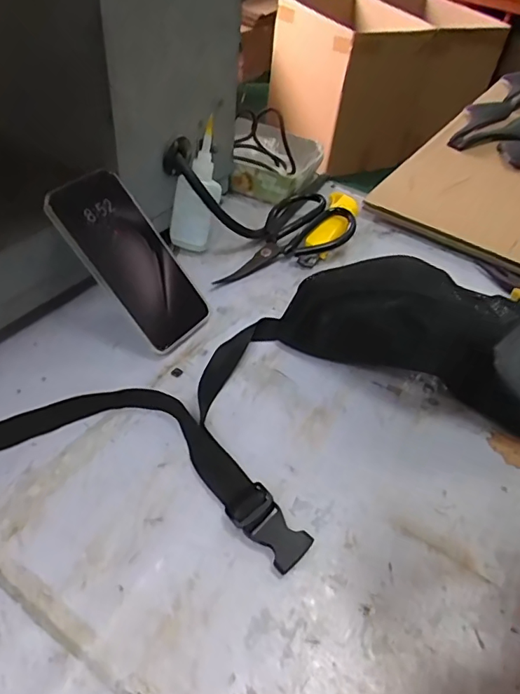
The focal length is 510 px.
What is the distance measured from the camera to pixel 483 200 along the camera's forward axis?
0.732 meters

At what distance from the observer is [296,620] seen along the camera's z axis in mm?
316

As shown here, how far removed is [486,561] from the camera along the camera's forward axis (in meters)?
0.353

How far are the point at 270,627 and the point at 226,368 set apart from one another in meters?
0.208

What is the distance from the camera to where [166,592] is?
0.322 metres

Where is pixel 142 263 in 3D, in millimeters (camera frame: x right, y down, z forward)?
(-106, -76, 464)

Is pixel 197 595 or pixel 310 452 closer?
pixel 197 595

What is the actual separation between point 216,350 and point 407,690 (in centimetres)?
29.0

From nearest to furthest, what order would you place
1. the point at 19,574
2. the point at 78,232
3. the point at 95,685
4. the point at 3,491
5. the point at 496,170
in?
the point at 95,685 → the point at 19,574 → the point at 3,491 → the point at 78,232 → the point at 496,170

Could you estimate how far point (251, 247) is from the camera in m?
0.599

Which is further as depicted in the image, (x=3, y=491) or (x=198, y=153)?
(x=198, y=153)

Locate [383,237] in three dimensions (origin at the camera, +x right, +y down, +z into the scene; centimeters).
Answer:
(15.6, -13.8, 64.6)

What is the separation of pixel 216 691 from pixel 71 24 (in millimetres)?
486

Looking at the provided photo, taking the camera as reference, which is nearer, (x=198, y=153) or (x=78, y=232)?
(x=78, y=232)

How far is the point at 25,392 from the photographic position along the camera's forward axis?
423mm

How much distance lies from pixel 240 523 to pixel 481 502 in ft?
0.616

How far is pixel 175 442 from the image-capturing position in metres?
0.396

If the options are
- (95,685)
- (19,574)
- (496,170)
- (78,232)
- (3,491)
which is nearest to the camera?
(95,685)

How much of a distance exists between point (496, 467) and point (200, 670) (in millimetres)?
271

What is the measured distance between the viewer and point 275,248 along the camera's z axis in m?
0.570

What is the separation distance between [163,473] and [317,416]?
0.134m

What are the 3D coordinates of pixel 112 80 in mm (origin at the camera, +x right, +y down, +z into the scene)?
(-121, -219, 420)

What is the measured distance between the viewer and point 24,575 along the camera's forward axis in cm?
32.1
